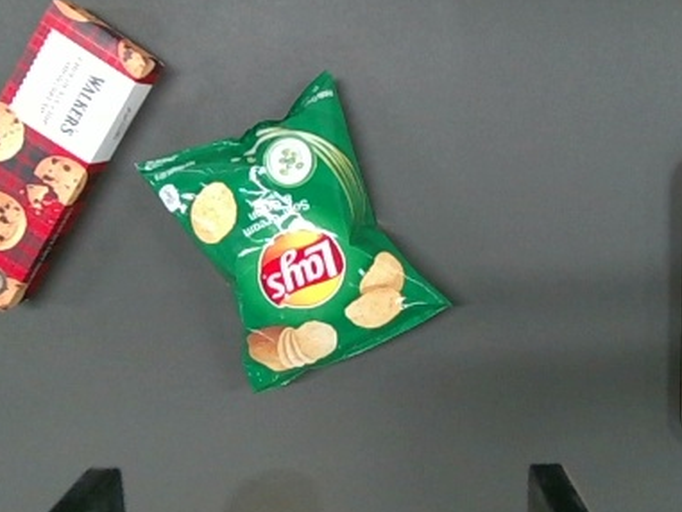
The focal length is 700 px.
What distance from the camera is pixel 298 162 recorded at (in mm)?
492

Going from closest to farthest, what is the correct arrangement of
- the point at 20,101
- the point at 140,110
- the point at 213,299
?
1. the point at 20,101
2. the point at 140,110
3. the point at 213,299

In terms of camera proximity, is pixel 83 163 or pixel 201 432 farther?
pixel 201 432

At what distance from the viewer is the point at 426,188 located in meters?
0.536

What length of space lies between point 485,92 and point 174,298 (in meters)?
0.294

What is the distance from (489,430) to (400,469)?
0.082 meters

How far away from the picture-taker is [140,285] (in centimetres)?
56.5

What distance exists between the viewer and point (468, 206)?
1.764 feet

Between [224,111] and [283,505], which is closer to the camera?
[224,111]

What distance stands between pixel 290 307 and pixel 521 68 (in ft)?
0.814

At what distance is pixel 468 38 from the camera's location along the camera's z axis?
512 mm

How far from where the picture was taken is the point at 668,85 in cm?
51.2

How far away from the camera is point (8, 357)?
1.897 feet

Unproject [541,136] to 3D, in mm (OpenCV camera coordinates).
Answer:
(154, -91, 524)

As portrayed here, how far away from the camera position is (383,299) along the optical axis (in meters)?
0.519

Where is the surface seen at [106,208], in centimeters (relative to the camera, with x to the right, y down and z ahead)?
(-18.4, -3.7, 55.2)

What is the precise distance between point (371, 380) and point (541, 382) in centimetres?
14.0

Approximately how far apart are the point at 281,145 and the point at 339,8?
0.115m

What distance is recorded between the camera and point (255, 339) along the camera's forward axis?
528mm

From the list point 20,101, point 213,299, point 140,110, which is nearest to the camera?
point 20,101

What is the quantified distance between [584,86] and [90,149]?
0.366 meters

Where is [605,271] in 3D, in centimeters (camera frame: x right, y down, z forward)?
(21.1, 1.2, 54.3)

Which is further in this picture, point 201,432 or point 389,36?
point 201,432
